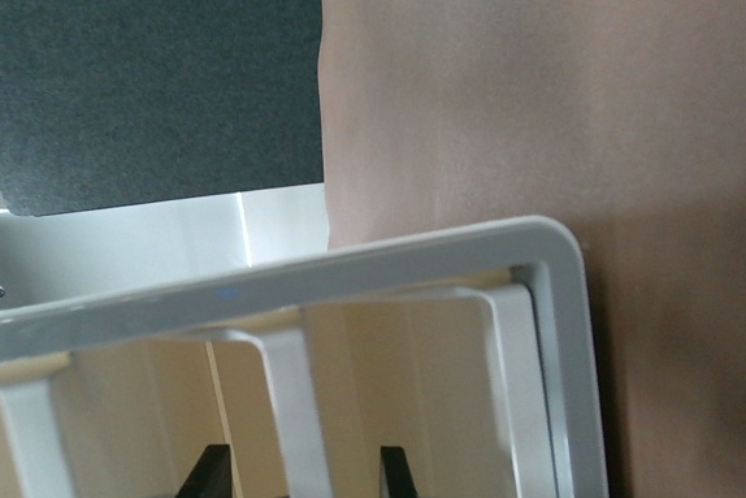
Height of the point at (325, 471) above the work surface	8.8cm
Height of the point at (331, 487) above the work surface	8.7cm
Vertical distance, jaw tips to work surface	9.4cm
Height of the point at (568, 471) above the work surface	1.8cm
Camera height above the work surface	10.1cm
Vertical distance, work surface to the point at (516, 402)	2.8cm
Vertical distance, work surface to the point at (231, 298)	10.6cm
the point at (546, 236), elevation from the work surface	1.9cm
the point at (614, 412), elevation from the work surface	0.0cm
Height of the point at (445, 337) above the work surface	3.5cm
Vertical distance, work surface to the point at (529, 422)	2.5cm
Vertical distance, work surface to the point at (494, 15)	0.0cm
